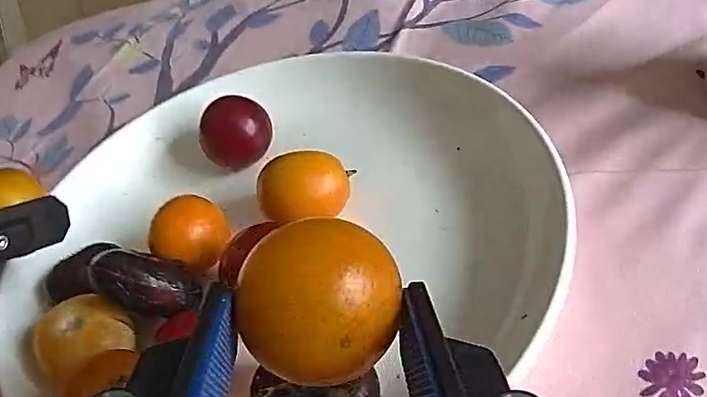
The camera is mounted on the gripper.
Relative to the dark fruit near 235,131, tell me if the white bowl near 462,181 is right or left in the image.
Right
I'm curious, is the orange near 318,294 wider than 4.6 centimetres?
No
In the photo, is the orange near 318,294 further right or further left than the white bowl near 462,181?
Left
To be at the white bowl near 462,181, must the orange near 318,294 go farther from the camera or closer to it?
Farther
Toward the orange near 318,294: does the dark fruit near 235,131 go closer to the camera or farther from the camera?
Closer
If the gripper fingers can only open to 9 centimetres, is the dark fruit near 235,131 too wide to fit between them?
No
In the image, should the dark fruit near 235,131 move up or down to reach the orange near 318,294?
Down
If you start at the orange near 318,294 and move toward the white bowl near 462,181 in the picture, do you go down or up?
Up
